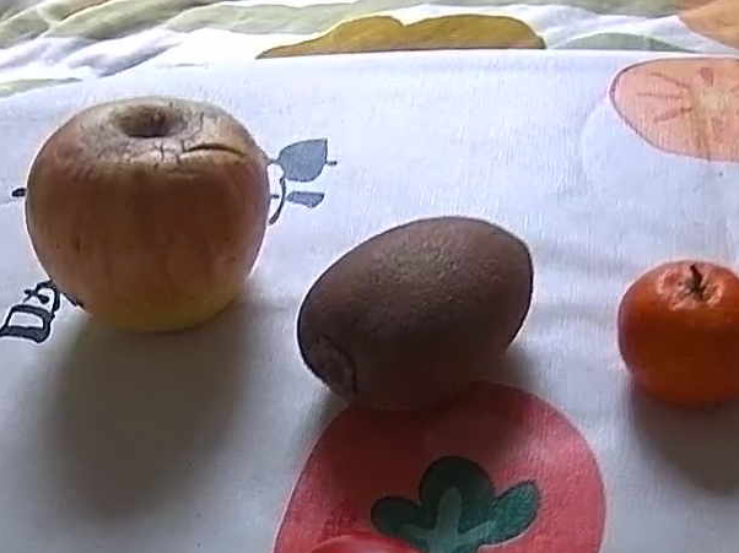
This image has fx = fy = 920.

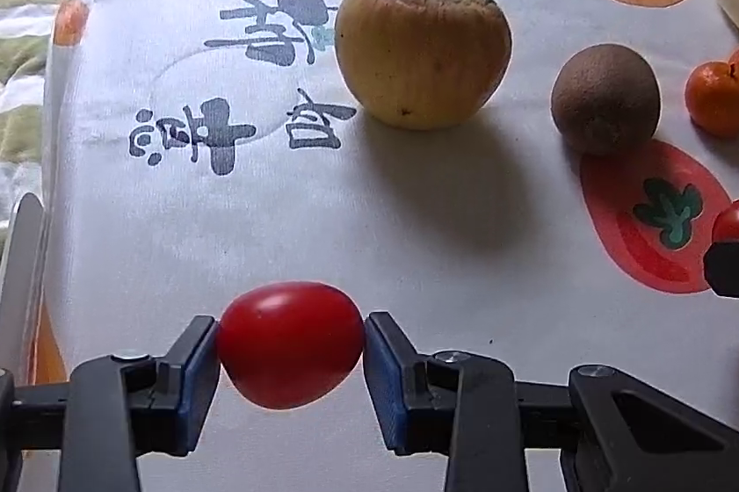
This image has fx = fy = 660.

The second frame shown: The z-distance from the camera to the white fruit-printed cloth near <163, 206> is 10 inches.
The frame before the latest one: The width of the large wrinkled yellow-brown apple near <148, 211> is 3 inches.
